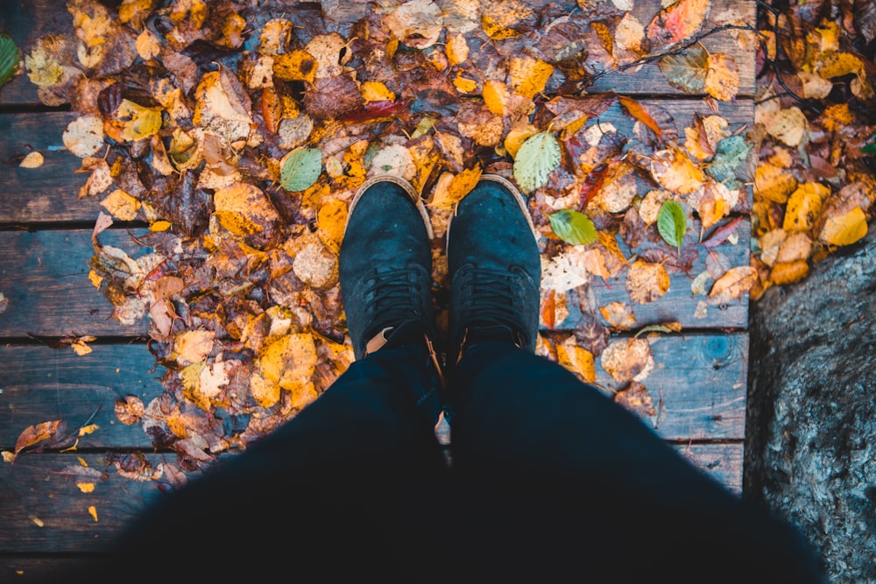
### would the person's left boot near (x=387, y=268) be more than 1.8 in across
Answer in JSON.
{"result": true}

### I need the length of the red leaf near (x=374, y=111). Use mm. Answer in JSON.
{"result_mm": 80}

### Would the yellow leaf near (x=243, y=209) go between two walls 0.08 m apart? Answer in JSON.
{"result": true}

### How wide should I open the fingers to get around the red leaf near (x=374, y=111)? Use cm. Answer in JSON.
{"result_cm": 2.1}

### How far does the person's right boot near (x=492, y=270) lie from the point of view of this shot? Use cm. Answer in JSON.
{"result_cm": 65.8}

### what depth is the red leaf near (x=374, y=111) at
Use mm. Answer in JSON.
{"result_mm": 641}

